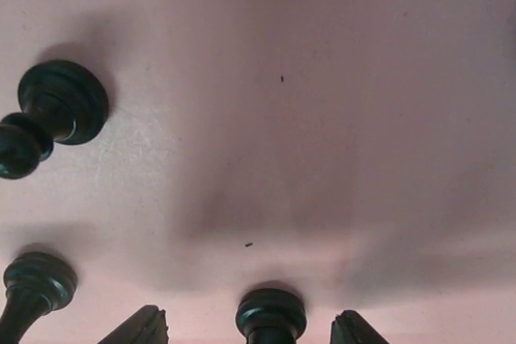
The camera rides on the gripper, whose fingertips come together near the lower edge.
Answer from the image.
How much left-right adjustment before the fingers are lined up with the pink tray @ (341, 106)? About 1.6 centimetres right, I think.
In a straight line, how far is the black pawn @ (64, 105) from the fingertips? Approximately 6.4 centimetres.
